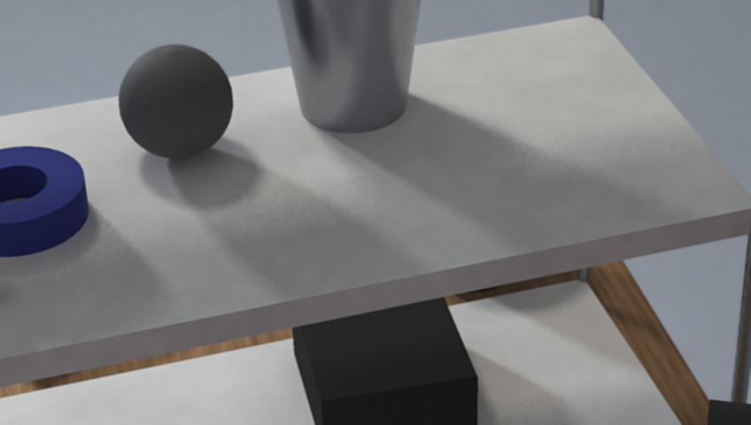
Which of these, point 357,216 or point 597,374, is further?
point 597,374

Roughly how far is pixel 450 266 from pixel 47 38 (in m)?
2.066

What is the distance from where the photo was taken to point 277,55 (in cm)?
273.0

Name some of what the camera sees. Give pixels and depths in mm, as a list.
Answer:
- ball [175,101]: 868 mm

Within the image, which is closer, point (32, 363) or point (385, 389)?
point (32, 363)

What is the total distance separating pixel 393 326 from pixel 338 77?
7.21 inches

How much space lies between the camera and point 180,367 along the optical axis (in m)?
1.061

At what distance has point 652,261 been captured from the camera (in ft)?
7.439

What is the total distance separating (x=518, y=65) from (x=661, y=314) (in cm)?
125.1

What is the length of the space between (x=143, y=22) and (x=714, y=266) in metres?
1.040

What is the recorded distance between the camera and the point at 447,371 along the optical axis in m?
0.987

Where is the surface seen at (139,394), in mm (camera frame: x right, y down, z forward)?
(-136, 105, 1042)

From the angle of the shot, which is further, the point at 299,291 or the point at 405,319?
the point at 405,319

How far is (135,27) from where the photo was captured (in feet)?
9.237

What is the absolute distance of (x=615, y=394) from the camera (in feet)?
3.380

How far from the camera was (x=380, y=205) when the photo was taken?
34.08 inches

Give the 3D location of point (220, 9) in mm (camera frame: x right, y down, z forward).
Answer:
(-246, -322, 2858)

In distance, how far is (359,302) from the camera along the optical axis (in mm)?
817
